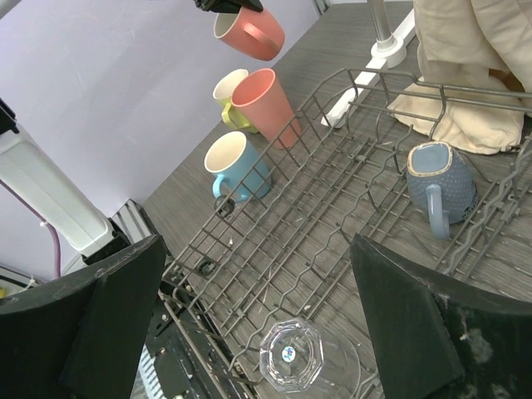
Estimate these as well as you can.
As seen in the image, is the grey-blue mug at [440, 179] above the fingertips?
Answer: yes
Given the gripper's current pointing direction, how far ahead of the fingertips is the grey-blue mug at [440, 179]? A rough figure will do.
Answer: 14cm
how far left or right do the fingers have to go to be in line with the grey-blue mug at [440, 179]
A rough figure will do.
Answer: right by 18cm
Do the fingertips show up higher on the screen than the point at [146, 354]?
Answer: yes
